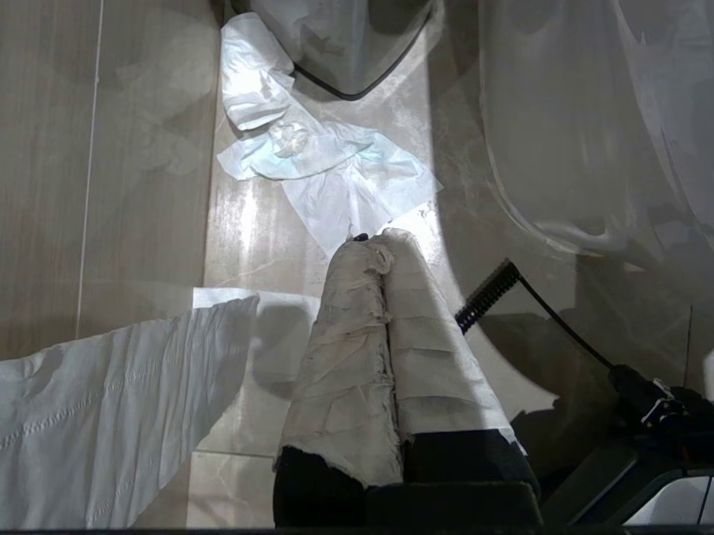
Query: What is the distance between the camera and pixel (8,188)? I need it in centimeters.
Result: That's 25.7cm.
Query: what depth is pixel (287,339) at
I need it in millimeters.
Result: 597mm.
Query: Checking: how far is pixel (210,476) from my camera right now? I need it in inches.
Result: Approximately 24.3in.
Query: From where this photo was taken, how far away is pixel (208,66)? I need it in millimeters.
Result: Close to 562mm.
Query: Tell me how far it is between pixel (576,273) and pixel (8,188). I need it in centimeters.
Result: Roughly 60.1cm.
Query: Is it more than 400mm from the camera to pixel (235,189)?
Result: yes
